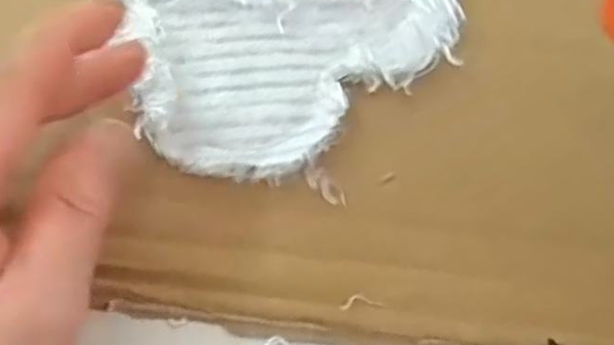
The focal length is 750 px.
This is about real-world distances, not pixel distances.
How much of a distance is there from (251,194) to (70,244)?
0.077 metres

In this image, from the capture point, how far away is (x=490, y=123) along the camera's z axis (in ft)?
0.912

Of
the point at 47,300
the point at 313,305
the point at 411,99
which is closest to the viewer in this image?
the point at 47,300

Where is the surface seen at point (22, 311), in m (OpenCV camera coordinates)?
(-0.069, 0.034, 0.177)

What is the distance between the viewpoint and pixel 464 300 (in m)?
0.251

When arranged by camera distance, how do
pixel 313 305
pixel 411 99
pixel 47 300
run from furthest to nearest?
pixel 411 99 → pixel 313 305 → pixel 47 300

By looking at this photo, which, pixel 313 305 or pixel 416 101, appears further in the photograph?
pixel 416 101

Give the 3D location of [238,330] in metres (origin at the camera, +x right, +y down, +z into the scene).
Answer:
(-0.023, 0.052, 0.244)

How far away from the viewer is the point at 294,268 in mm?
250

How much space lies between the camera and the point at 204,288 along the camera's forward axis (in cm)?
24.6

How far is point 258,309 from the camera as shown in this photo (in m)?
0.245

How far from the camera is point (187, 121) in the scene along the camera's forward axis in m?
0.260

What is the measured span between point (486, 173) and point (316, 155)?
0.061m

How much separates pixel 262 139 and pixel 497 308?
0.098 meters

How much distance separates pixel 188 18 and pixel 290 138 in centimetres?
6.2

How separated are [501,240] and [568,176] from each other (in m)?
0.035

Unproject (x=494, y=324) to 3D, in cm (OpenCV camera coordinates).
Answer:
(6.2, 5.0, 25.0)

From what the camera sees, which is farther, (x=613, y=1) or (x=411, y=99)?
(x=411, y=99)

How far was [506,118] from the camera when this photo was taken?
0.279m

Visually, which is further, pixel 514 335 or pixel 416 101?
pixel 416 101

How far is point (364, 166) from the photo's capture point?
265 millimetres

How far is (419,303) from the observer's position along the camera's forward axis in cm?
25.0

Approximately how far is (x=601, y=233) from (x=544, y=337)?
0.141 feet
